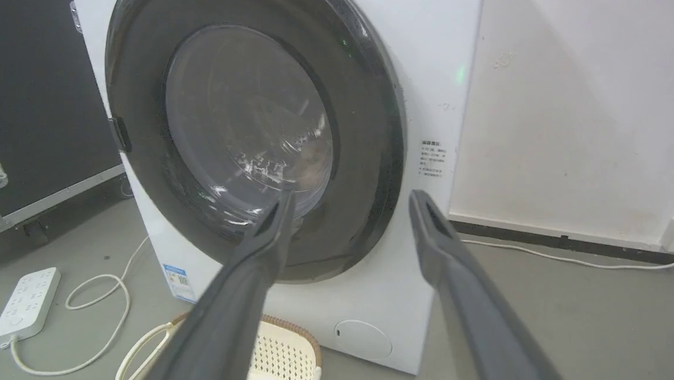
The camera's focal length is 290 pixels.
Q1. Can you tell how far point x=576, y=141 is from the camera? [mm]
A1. 742 millimeters

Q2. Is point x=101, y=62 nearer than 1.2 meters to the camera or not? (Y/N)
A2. Y

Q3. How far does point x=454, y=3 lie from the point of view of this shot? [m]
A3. 0.277 meters

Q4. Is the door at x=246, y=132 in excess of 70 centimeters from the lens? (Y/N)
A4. N

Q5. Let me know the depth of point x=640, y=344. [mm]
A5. 597 millimeters

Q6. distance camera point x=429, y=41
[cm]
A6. 30.0 centimeters

